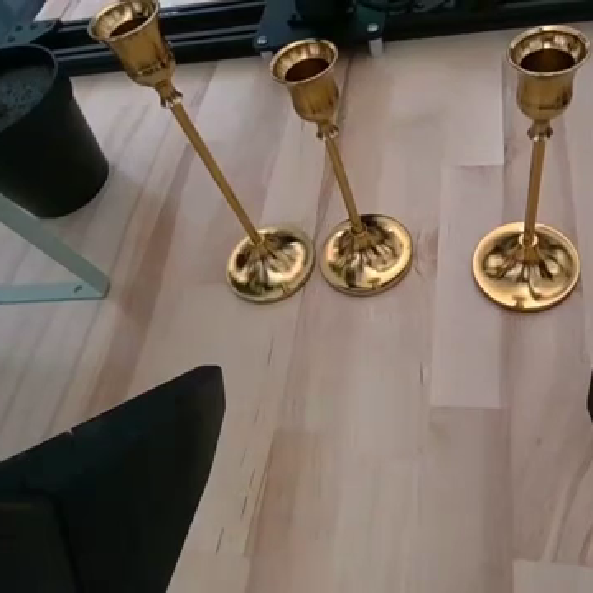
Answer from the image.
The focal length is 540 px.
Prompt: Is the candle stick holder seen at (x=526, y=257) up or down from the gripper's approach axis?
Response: Down.

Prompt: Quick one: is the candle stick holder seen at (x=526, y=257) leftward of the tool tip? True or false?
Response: false

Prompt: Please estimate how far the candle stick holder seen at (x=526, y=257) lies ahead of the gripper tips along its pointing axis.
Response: Approximately 22.6 cm.

